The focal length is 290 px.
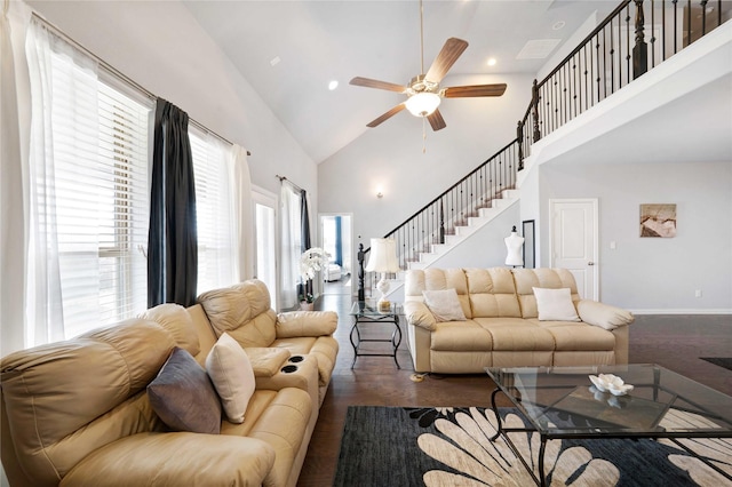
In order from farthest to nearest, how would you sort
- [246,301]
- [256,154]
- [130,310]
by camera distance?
1. [256,154]
2. [246,301]
3. [130,310]

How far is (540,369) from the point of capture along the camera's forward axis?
2.18 m

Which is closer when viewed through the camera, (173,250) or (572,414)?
(572,414)

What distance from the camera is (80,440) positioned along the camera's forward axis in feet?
3.34

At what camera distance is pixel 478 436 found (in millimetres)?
2010

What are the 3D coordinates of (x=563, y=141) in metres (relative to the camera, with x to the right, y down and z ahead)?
(2.89, -1.50, 4.29)

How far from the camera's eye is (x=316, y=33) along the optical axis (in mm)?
3422

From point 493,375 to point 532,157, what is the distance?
4545mm

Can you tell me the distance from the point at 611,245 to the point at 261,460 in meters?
6.19

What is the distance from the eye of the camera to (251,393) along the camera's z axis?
5.31 ft

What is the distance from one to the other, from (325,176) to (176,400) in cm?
669

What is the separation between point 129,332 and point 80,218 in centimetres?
76

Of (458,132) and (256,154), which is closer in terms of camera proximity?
(256,154)

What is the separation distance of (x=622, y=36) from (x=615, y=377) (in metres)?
6.76

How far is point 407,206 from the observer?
24.2ft

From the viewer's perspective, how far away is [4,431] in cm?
96

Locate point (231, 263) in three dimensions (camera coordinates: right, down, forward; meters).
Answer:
(-1.41, 0.21, 3.07)

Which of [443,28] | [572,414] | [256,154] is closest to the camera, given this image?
[572,414]

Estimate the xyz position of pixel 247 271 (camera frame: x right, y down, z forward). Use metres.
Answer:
(-1.32, 0.31, 3.26)

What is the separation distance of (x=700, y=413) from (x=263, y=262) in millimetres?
4348

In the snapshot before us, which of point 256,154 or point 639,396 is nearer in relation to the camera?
point 639,396

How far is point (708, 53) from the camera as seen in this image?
231 cm

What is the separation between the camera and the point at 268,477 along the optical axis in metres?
1.15
